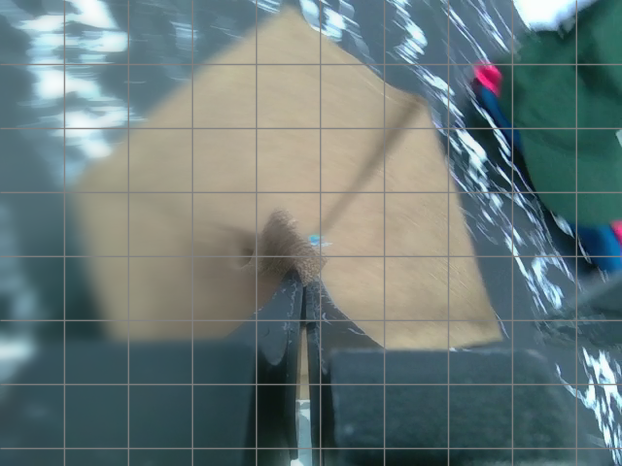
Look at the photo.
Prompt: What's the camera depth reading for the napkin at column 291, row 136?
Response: approximately 30.5 cm

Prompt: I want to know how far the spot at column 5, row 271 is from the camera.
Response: approximately 20.2 cm

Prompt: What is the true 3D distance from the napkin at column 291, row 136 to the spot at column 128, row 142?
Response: approximately 12.0 cm

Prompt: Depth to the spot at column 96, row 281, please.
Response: approximately 21.7 cm

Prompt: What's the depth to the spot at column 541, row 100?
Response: approximately 39.6 cm

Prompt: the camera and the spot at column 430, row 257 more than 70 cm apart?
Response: no

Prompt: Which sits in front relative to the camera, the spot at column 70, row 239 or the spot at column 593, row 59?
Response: the spot at column 70, row 239

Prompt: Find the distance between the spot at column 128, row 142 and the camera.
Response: approximately 25.2 cm

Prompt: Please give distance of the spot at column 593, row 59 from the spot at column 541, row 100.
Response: approximately 5.3 cm

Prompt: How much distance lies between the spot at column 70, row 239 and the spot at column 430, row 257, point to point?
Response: approximately 25.3 cm

